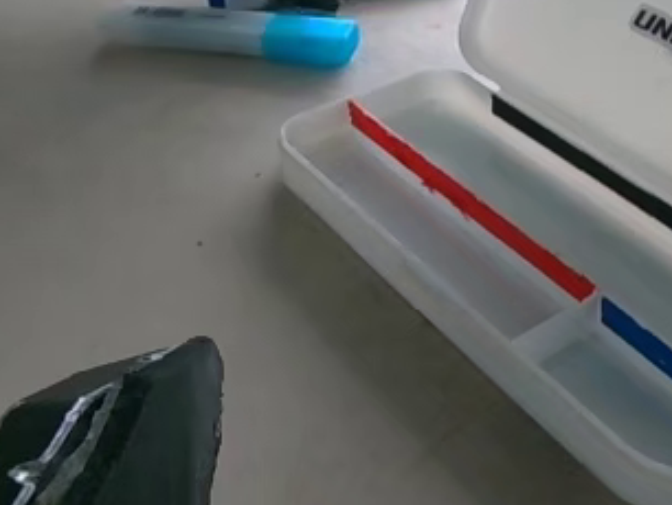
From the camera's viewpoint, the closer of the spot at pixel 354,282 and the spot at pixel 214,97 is the spot at pixel 354,282.
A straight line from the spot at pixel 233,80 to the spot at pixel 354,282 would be 13.9 cm long.
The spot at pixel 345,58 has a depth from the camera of 37.7 cm.
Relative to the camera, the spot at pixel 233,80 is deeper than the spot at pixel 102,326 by 10.6 cm.
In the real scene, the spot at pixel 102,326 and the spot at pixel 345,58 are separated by 16.6 cm, point to point.
